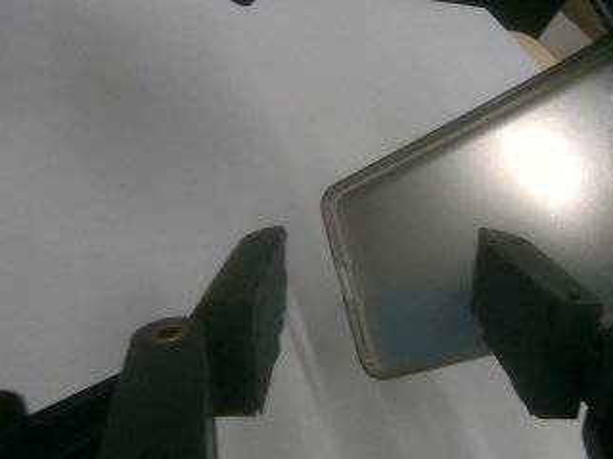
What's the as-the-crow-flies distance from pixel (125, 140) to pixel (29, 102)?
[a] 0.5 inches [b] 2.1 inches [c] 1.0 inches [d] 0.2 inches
[b] 2.1 inches
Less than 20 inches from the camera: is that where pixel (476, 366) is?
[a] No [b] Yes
[b] Yes
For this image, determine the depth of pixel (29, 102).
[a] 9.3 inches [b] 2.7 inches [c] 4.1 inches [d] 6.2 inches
[a] 9.3 inches
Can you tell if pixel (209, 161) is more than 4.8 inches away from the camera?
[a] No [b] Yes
[b] Yes
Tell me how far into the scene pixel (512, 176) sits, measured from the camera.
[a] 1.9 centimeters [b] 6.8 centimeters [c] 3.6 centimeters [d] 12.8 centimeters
[d] 12.8 centimeters
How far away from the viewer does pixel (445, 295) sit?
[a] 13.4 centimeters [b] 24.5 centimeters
[a] 13.4 centimeters
